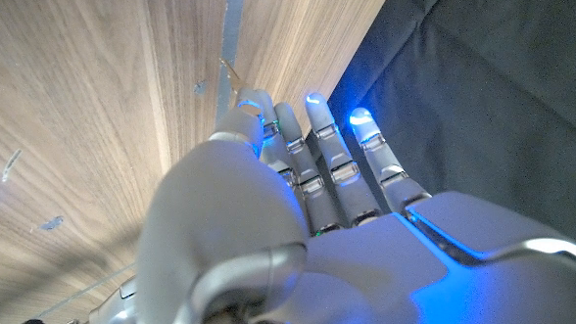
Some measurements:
What's the z-distance of the spot at [328, 48] from the camera? (in centimeters) Roughly is fine. Tell me briefly.
Answer:
The camera is 36 cm from the spot at [328, 48].
Let me know whether the spot at [146, 11] is farther from the camera than 10 cm.
Answer:
Yes
Which sits closer to the camera, the spot at [107, 65] or the spot at [77, 159], in this frame? Tell me briefly.
Answer:
The spot at [107, 65] is closer to the camera.
